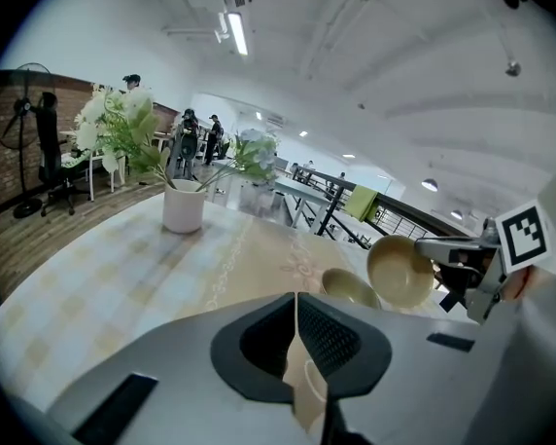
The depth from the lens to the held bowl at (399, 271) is 0.20 metres.
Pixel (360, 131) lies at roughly 2.96 metres from the camera.
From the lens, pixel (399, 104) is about 2.06 metres away.
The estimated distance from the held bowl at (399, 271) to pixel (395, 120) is 4.39 metres.
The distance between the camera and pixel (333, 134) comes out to 3.11 metres.
